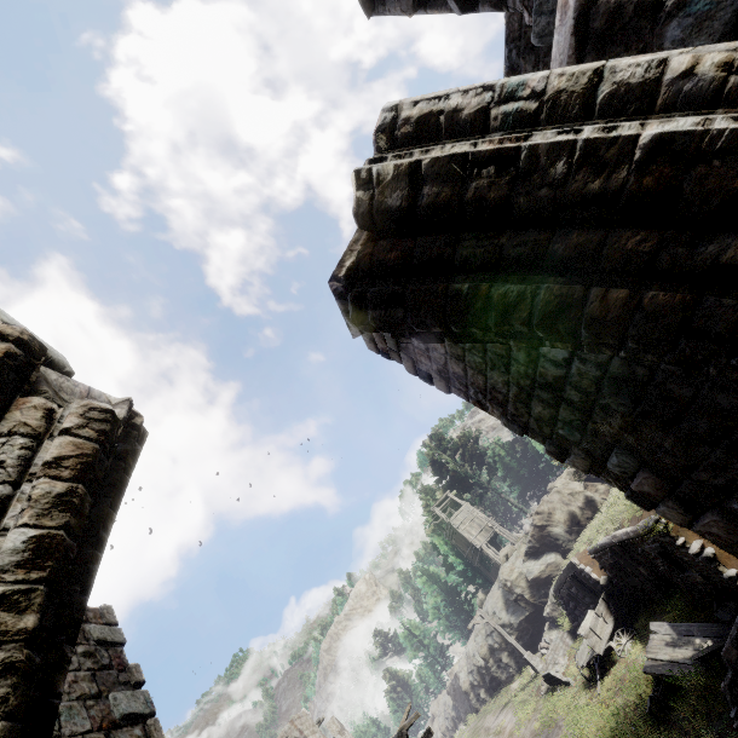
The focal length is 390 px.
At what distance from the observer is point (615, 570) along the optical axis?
16848 mm

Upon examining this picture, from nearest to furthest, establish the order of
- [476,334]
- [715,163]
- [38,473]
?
[715,163] < [38,473] < [476,334]

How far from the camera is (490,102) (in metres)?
1.45

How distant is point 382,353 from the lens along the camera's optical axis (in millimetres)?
8907

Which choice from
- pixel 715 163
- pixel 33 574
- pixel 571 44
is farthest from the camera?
pixel 571 44

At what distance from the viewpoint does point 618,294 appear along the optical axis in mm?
1311

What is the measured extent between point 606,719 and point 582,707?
404 centimetres

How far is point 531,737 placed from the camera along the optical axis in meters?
18.0

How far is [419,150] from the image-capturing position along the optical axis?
1494 millimetres

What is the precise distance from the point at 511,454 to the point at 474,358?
48.4 meters

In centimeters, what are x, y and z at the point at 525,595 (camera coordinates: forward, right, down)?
(2832, 1158, 1666)

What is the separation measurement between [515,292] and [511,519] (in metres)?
73.9

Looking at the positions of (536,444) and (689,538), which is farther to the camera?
(536,444)

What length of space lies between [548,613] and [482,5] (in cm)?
3246

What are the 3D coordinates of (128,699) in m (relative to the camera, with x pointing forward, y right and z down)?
(5.33, -3.30, 4.56)

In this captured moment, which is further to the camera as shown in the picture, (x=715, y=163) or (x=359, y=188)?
(x=359, y=188)

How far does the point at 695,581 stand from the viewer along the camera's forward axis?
11.4 meters

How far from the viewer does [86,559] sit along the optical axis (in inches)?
68.8

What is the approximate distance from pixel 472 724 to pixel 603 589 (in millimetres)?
26767

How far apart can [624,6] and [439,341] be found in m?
2.38

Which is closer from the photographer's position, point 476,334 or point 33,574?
point 33,574

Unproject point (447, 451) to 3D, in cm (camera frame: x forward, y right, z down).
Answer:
(4852, 991, 1037)

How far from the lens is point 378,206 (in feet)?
5.03
